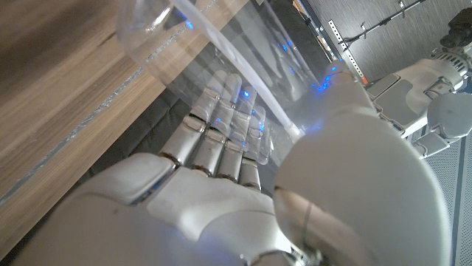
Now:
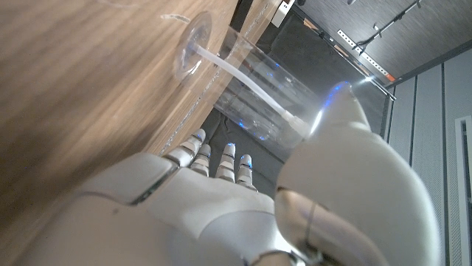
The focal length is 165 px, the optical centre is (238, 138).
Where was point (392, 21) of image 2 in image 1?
[378, 24]
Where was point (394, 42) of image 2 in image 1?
[375, 46]
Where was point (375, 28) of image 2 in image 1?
[362, 27]
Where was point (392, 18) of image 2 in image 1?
[379, 21]
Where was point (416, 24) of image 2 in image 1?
[396, 33]
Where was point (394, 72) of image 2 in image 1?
[369, 76]
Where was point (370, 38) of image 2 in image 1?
[356, 37]
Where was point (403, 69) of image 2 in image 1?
[376, 75]
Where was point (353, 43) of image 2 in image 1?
[340, 38]
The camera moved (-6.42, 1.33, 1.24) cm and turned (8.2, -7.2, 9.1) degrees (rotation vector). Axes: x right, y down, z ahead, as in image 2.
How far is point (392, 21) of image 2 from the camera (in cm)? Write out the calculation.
In image 1: (378, 24)
Lens distortion: small, but non-square pixels can throw off triangulation
Estimated depth ~ 166.2 cm
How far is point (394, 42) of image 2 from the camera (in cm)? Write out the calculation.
In image 1: (375, 46)
Lens distortion: small, but non-square pixels can throw off triangulation
Estimated depth ~ 179.9 cm
